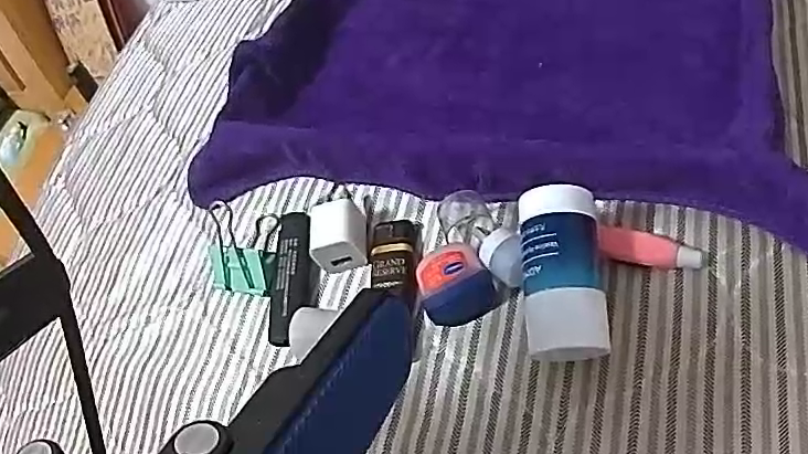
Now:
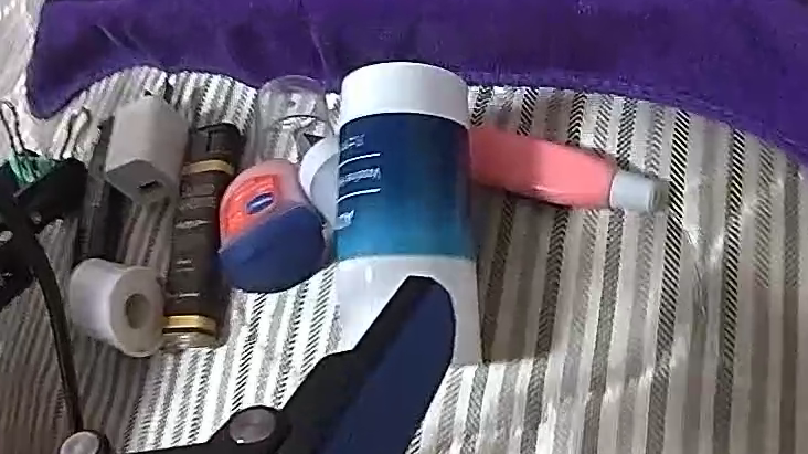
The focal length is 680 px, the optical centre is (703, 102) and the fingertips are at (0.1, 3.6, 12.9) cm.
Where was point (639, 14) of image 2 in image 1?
[691, 161]
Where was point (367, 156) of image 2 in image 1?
[547, 236]
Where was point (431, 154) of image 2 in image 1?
[583, 237]
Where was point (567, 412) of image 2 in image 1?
[658, 381]
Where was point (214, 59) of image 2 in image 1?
[388, 177]
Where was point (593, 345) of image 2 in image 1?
[670, 343]
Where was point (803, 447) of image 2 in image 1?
[791, 392]
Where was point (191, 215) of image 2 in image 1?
[386, 279]
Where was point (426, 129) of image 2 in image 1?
[580, 222]
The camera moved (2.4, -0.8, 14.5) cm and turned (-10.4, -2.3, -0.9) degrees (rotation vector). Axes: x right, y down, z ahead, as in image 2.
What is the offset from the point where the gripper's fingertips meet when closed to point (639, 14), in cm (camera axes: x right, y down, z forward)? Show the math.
In image 1: (691, 161)
Lens distortion: small
Corrected for the turn = (691, 161) rotated by (10.4, 2.3, 0.9) degrees = (718, 37)
Disparity in x = 718 - 639 = 79 px
Pixels from centre = 718 - 703 = 15 px
Depth = (focal length * move right - pixels from centre * move ahead) / disparity = (680 * 2.4 - 15 * 14.5) / 79 = (1632 - 217.5) / 79 = 1414.5 / 79 = 17.9 cm
Right of the camera = (x - centre x) * depth / focal length = (639 - 703) * 17.9 / 680 = -1.7 cm
Down from the camera = (y - centre y) * depth / focal length = (14 - 102) * 17.9 / 680 = -2.3 cm
From the fingertips = (right, down, depth) - fingertips = (-1.7, -2.3, 17.9) - (0.1, 3.6, 12.9) = (-1.8, -5.9, 5.0) cm
Between the fingers? no
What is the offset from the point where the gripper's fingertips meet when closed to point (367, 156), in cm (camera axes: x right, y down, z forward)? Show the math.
In image 1: (547, 236)
Lens distortion: too large to triangulate
Depth ≈ 14.9 cm
Right of the camera ≈ -8.1 cm
Down from the camera ≈ 1.3 cm
From the fingertips = (right, down, depth) - fingertips = (-8.1, 1.3, 14.9) - (0.1, 3.6, 12.9) = (-8.2, -2.3, 2.0) cm
Between the fingers? no
